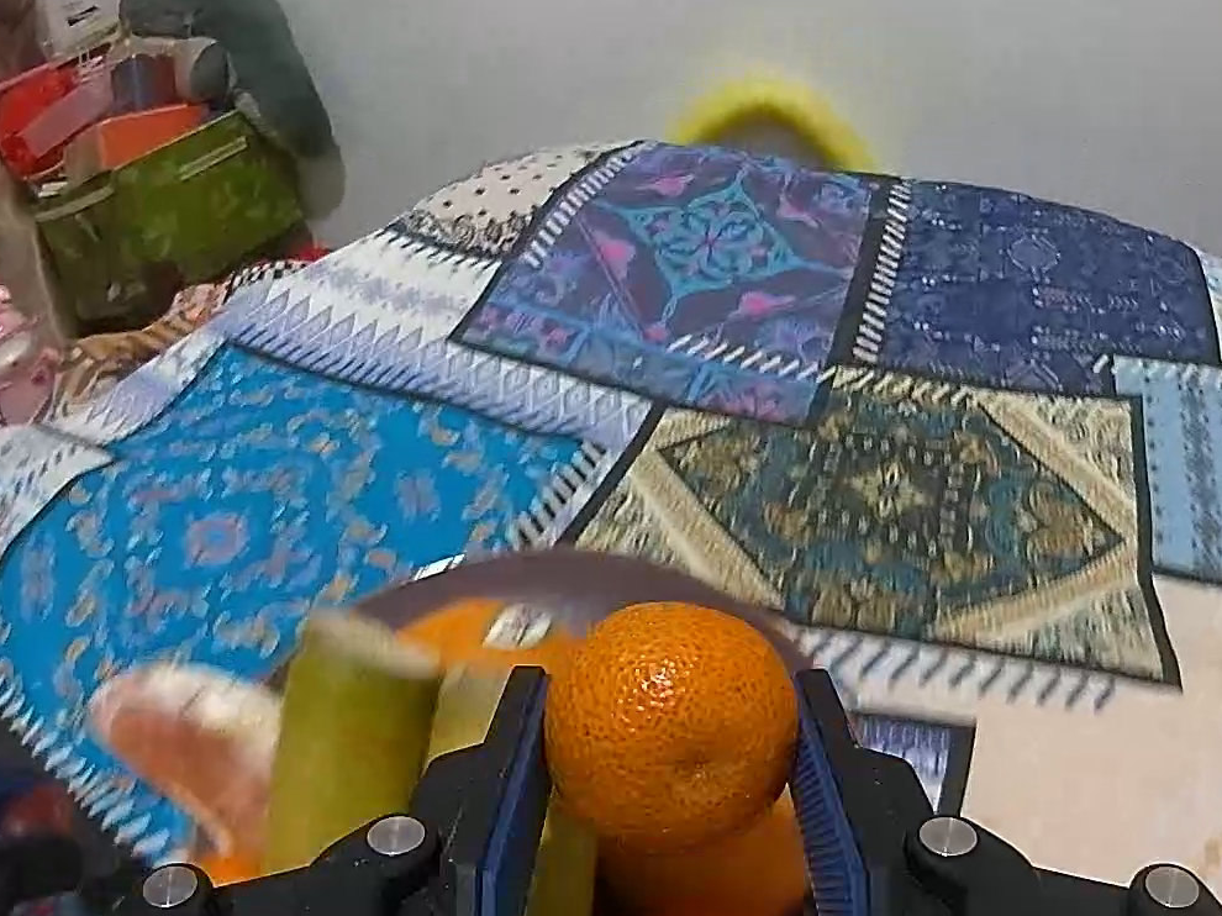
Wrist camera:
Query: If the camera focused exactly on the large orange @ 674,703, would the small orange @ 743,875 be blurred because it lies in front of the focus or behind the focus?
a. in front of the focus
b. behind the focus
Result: b
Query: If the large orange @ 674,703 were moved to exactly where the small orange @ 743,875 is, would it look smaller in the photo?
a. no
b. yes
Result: b
